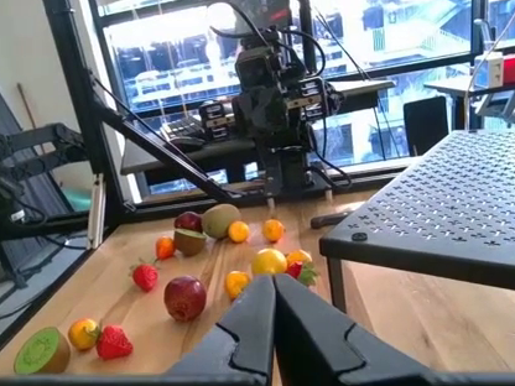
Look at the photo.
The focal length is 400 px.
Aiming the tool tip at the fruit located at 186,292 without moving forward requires 6.9cm left and 16.6cm down.
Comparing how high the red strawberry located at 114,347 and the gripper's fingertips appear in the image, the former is lower.
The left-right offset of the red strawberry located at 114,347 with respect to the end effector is 13.5cm left.
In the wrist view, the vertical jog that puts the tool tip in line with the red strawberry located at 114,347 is 19.9cm down.
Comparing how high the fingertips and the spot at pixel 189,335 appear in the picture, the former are higher.
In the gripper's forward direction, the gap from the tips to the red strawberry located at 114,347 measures 22.9cm.
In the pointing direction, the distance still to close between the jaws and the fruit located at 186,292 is 27.8cm.
